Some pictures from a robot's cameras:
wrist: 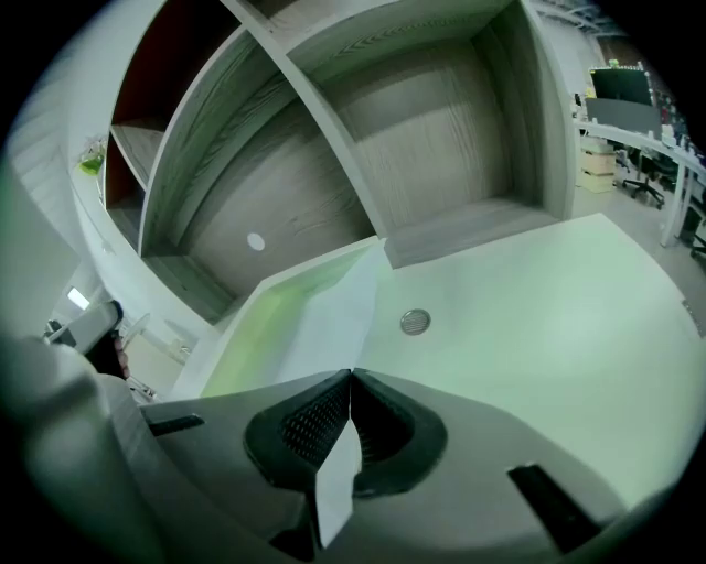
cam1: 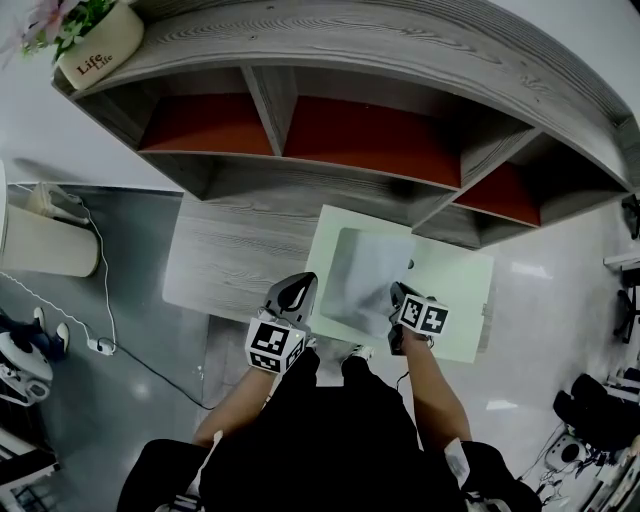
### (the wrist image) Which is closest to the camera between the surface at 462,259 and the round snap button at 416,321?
Between the surface at 462,259 and the round snap button at 416,321, the one that comes first in depth is the round snap button at 416,321.

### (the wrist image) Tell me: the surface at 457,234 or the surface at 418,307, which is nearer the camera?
Measured from the camera, the closer of the surface at 457,234 and the surface at 418,307 is the surface at 418,307.

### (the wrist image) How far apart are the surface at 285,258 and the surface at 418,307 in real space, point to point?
Measured in 3D, the distance from the surface at 285,258 to the surface at 418,307 is 34.6 cm.

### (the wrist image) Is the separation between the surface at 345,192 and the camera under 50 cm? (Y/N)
Y

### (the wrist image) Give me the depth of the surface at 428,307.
The surface at 428,307 appears at a camera distance of 15.2 cm.

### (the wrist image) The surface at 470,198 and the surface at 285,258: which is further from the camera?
Depth comparison of the surface at 470,198 and the surface at 285,258: the farther is the surface at 285,258.

